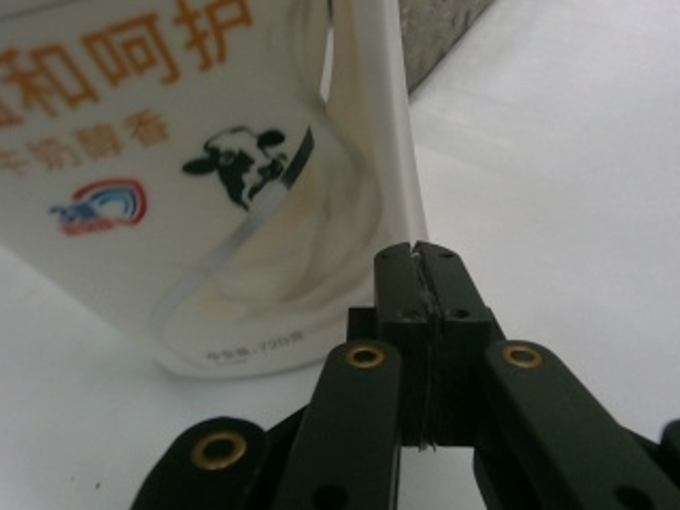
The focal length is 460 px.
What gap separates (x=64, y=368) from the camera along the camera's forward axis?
0.173 metres

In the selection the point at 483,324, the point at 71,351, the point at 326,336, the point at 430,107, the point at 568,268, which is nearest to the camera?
the point at 483,324

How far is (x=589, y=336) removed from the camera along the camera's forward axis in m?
0.142

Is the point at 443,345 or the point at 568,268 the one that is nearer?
the point at 443,345

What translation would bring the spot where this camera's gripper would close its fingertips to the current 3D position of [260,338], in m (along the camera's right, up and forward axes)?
(-0.040, -0.018, 0.028)

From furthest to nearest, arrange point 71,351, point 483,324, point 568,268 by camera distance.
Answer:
point 71,351 > point 568,268 > point 483,324

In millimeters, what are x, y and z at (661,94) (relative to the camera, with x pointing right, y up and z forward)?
(141, 70, 191)

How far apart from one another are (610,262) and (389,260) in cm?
9.9

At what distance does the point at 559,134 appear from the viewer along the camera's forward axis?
0.620 ft

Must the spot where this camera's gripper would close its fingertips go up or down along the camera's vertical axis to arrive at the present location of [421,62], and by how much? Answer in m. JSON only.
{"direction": "up", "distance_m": 0.094}

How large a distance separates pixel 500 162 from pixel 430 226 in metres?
0.043

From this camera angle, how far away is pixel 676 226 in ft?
0.513

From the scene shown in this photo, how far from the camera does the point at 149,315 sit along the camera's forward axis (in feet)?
0.413

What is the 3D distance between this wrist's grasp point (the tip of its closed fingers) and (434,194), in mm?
82

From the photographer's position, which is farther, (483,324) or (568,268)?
(568,268)

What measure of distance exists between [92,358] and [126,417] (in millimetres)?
29

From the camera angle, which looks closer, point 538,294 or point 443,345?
point 443,345

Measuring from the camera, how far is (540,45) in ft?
0.727

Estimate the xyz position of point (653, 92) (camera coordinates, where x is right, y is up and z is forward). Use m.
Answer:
(0.138, 0.072, 0.192)

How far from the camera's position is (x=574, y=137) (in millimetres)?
187

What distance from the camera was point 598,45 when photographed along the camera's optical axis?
0.215 metres

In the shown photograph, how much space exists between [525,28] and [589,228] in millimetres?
127

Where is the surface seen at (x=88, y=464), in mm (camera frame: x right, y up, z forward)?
(-80, -67, 152)

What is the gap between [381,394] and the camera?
0.063m

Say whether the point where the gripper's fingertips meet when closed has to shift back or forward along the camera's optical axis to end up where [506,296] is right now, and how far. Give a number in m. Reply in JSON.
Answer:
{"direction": "forward", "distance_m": 0.044}

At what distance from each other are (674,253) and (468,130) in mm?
94

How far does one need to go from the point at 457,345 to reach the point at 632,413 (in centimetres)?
8.9
